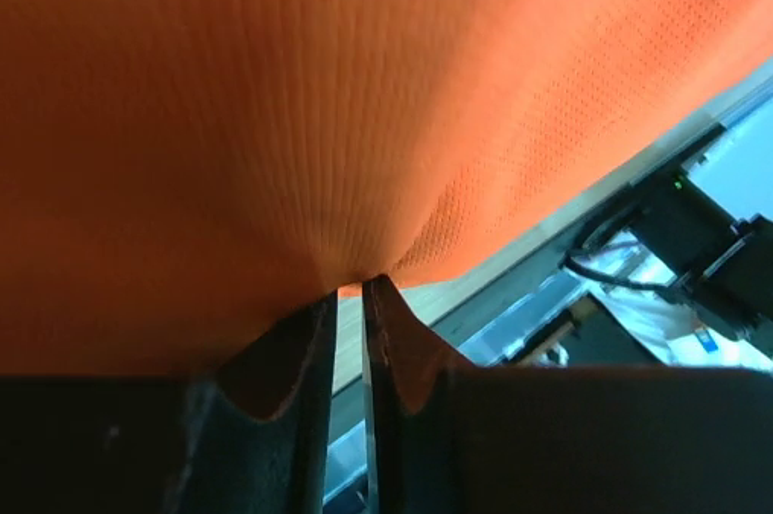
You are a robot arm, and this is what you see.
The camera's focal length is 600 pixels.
Is the orange cloth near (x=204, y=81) left or right of the gripper, and by how much in mm? Roughly is fine. Don't use digits.

left by eighteen millimetres

What's the z-distance of the orange cloth from the camera in mm? Roughly is fine. Don't use digits.

seventy-nine millimetres

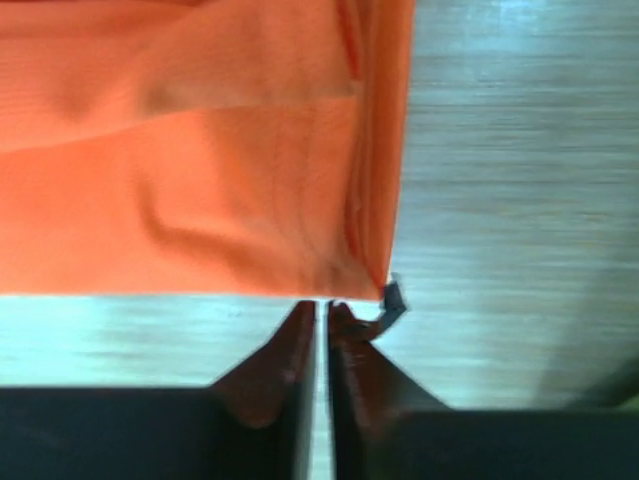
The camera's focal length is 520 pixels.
Is the orange cloth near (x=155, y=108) left or right of the gripper, and by how much in mm? Roughly is fine. Don't use digits.

left by thirty-two millimetres

What's the z-distance of the orange cloth from the camera in mm? Roughly is fine. Don't use digits.

one hundred four millimetres

